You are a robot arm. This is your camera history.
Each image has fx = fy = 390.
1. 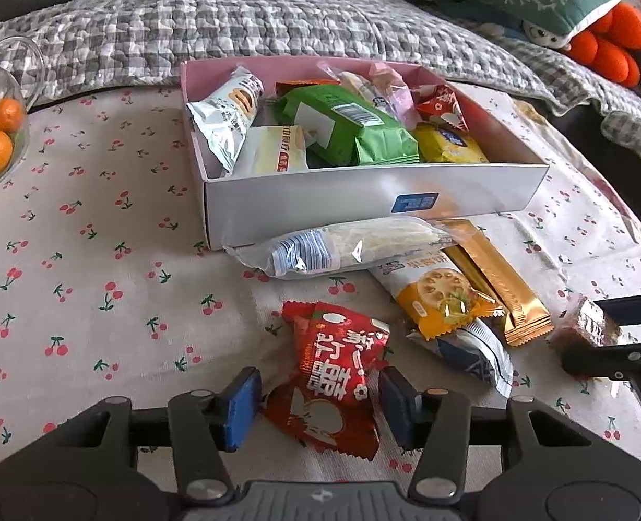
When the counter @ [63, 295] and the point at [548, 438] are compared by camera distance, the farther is the counter @ [63, 295].
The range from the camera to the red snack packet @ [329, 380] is 0.135 m.
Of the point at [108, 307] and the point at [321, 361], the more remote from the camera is the point at [108, 307].
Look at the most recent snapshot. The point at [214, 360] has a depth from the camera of 0.166 m.
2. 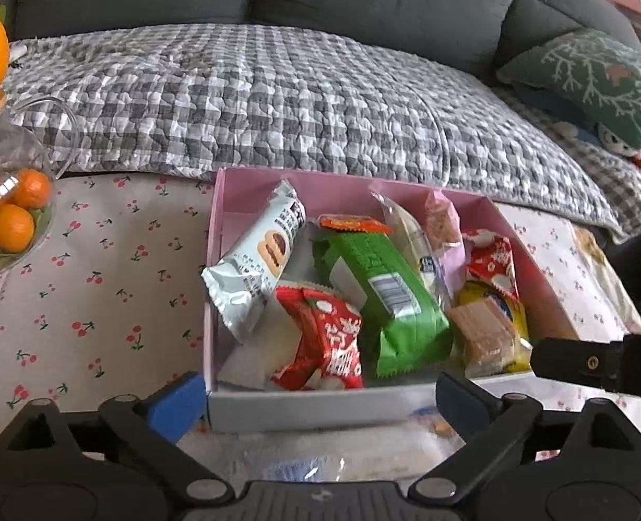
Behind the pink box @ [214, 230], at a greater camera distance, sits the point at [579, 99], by 0.343 m.
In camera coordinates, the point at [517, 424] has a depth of 0.077 m.
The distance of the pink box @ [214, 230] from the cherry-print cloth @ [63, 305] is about 0.124 m.
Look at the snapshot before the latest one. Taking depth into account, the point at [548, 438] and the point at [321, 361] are 0.084 m apart.
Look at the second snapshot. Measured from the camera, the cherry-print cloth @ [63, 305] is 0.229 m away.
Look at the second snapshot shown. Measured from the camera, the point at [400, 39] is 0.708 m away.
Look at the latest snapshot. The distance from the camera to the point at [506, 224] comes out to 0.320 m.
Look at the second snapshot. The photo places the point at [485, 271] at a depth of 0.276 m.
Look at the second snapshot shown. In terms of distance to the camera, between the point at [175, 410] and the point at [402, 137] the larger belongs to the point at [402, 137].
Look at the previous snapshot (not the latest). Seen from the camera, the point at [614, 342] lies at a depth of 0.176 m.
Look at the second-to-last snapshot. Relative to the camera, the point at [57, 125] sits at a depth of 0.290 m.
